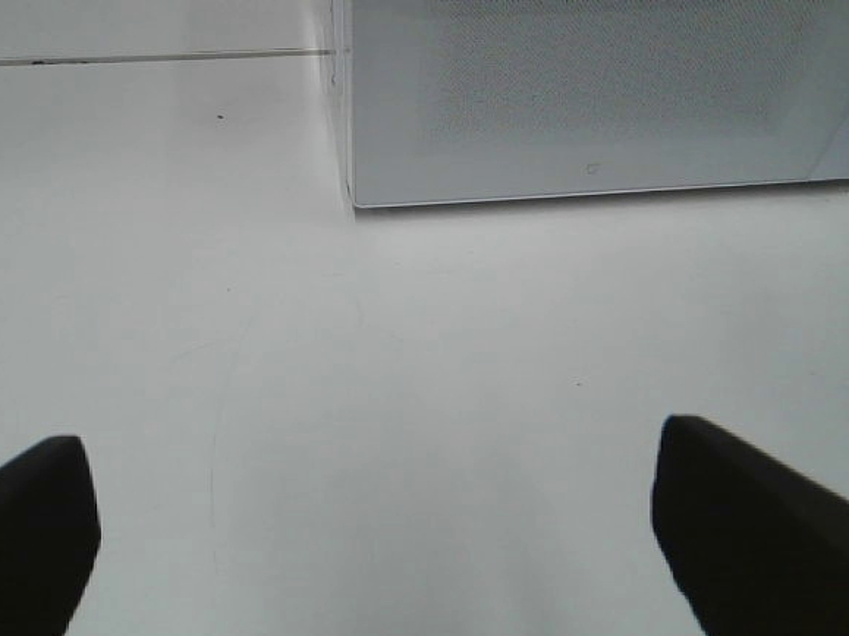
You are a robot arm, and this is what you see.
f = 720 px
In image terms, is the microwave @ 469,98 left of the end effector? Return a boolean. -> False
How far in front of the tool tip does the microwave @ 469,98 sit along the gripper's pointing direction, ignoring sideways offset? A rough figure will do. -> ~38 centimetres.
